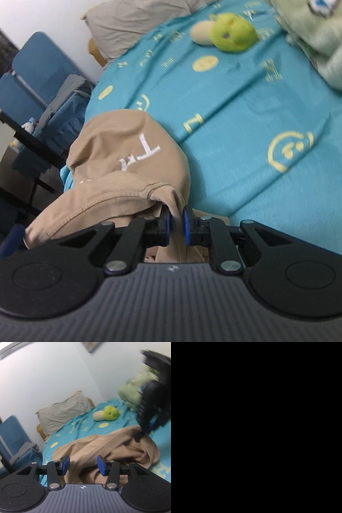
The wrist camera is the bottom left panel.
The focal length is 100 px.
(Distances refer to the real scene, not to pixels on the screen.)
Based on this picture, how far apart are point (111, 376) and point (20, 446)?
1661 mm

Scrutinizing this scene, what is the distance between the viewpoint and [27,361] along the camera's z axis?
1108 millimetres

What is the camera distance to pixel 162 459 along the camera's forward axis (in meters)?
0.214

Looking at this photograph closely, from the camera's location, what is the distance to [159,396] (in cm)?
13.5

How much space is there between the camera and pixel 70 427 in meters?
0.971

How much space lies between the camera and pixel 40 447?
1390mm

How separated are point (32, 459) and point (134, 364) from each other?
1542mm

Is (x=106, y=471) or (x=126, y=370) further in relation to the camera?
(x=126, y=370)

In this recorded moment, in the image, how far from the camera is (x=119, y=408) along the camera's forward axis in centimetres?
82.6

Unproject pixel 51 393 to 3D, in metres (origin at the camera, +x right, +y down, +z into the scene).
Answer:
(-0.511, -0.525, 1.357)

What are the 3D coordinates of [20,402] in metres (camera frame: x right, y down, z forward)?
(-0.966, -0.383, 1.198)

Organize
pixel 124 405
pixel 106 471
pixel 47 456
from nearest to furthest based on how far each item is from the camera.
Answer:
1. pixel 106 471
2. pixel 47 456
3. pixel 124 405

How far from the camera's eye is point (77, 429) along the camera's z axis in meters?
0.796

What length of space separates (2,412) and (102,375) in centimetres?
163.3

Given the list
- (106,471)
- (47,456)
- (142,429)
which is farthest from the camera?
(47,456)

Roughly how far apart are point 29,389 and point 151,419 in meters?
1.536

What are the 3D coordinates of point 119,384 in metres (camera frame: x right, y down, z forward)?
(0.452, -0.574, 1.174)

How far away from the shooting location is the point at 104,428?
1.977ft

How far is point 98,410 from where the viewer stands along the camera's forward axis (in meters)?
1.117

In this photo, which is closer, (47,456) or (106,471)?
(106,471)

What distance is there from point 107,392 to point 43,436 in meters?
1.170

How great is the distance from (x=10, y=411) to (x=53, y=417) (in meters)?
0.738
